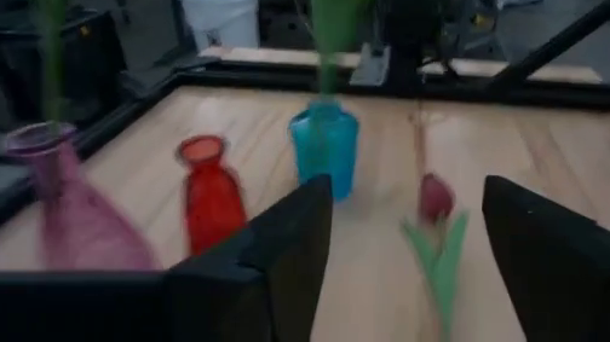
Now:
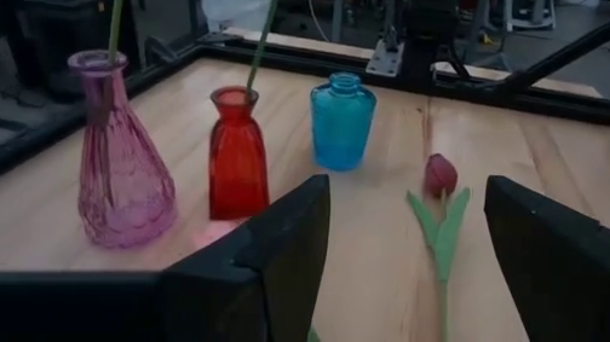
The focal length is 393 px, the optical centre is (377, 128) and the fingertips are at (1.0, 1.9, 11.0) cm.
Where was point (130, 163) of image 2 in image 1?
[93, 234]
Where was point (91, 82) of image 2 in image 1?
[33, 161]
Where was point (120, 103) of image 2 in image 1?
[72, 175]
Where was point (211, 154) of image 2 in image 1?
[184, 209]
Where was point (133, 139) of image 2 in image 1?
[93, 209]
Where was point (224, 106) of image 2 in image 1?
[192, 161]
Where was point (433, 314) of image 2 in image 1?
out of view
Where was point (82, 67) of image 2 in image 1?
[17, 149]
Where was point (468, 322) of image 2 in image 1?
out of view
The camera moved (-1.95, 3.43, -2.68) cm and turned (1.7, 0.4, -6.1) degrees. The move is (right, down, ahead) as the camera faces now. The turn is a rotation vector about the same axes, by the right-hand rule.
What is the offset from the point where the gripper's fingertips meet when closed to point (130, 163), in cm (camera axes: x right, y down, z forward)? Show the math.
Match in image 1: (93, 234)
Lens distortion: small
Corrected for the turn = (93, 234) rotated by (-1.7, -0.4, 6.1) degrees = (76, 216)
Shift in x = 76 - 130 = -54 px
Pixels from centre = 76 - 377 = -301 px
Depth = (focal length × move right - pixels from centre × move ahead) / shift = (393 × (-1.95) - (-301) × (-2.68)) / (-54) = (-766.35 - 806.68) / (-54) = -1573.03 / (-54) = 29.1 cm
Right of the camera ≈ -18.5 cm
Down from the camera ≈ 2.7 cm
Offset = (right, down, depth) - fingertips = (-18.5, 2.7, 29.1) - (1.0, 1.9, 11.0) = (-19.5, 0.8, 18.1) cm
Would closing now pinch that exact spot? no
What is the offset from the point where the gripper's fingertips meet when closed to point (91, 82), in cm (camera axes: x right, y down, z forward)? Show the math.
Match in image 1: (33, 161)
Lens distortion: small
Corrected for the turn = (33, 161) rotated by (-1.7, -0.4, 6.1) degrees = (25, 136)
Shift in x = 25 - 91 = -66 px
Pixels from centre = 25 - 377 = -352 px
Depth = (focal length × move right - pixels from centre × move ahead) / shift = (393 × (-1.95) - (-352) × (-2.68)) / (-66) = (-766.35 - 943.36) / (-66) = -1709.71 / (-66) = 25.9 cm
Right of the camera ≈ -19.1 cm
Down from the camera ≈ -3.0 cm
Offset = (right, down, depth) - fingertips = (-19.1, -3.0, 25.9) - (1.0, 1.9, 11.0) = (-20.1, -4.9, 14.9) cm
Would closing now pinch that exact spot? no
